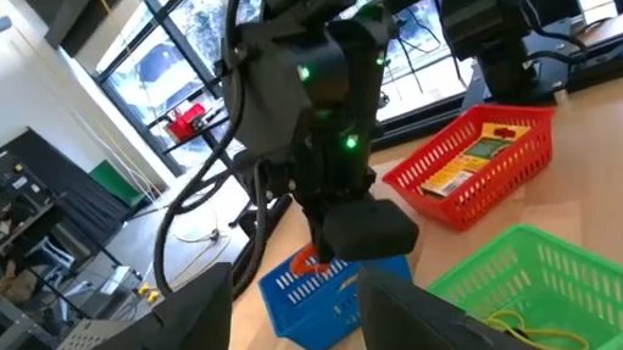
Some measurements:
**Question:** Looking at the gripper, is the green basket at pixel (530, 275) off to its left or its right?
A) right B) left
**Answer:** A

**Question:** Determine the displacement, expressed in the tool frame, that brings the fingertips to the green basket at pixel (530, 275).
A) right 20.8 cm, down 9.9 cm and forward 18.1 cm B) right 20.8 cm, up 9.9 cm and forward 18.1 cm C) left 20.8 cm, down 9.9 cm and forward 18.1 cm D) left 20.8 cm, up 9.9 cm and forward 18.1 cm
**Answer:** A

